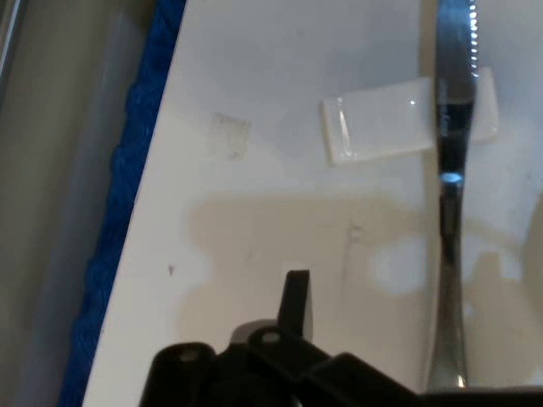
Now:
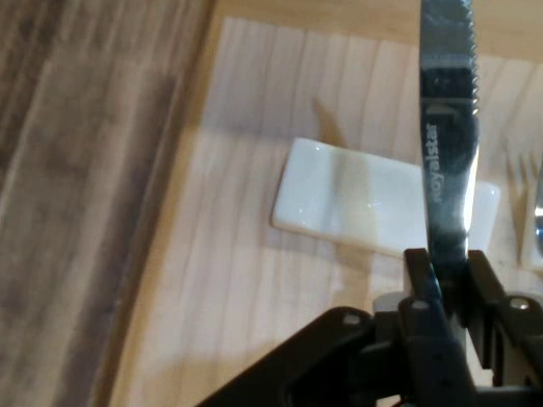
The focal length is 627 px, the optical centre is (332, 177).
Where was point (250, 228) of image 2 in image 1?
out of view
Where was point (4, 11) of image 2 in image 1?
out of view
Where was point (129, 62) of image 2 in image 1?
out of view
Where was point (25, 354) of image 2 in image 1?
out of view
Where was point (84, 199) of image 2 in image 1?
out of view
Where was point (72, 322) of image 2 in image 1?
out of view
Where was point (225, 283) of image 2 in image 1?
out of view
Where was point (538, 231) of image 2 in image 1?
out of view
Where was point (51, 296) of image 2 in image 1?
out of view
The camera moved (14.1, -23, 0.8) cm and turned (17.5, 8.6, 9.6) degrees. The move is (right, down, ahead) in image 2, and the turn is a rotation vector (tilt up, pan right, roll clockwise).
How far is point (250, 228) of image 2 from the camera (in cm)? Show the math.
Match in image 1: out of view, so can't triangulate
Estimated depth ≈ 31.7 cm
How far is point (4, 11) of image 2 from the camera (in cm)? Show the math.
Match in image 1: out of view, so can't triangulate
Estimated depth ≈ 23.4 cm
